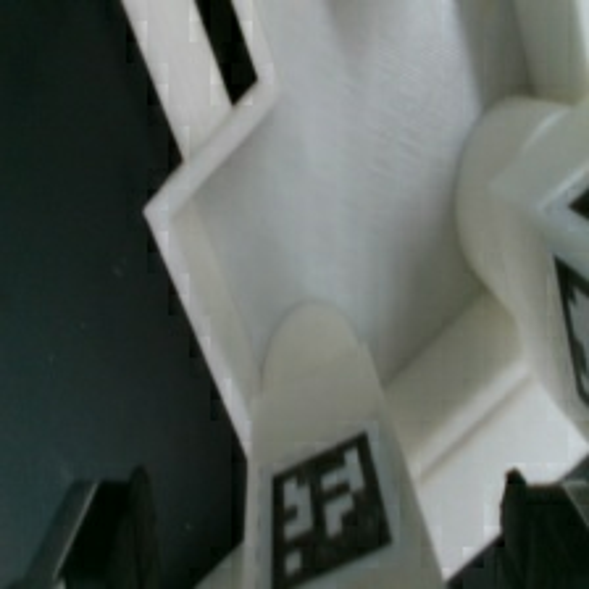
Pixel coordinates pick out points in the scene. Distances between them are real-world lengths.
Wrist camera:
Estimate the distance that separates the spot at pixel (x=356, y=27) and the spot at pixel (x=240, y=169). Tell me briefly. Around 4 cm, point to point.
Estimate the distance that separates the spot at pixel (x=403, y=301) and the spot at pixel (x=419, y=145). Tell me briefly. Around 3 cm, point to point.
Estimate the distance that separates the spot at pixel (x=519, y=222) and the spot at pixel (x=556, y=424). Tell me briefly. Around 4 cm, point to point.
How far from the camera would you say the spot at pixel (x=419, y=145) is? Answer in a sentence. I'd say 12 cm.
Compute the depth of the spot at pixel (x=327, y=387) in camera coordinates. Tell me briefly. 10 cm, roughly.
